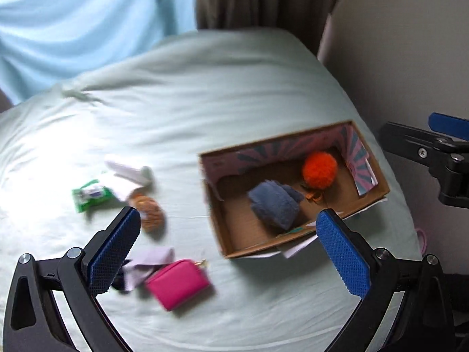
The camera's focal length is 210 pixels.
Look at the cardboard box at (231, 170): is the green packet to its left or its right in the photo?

left

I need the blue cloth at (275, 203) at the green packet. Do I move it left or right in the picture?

left

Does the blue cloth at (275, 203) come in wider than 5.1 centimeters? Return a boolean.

True

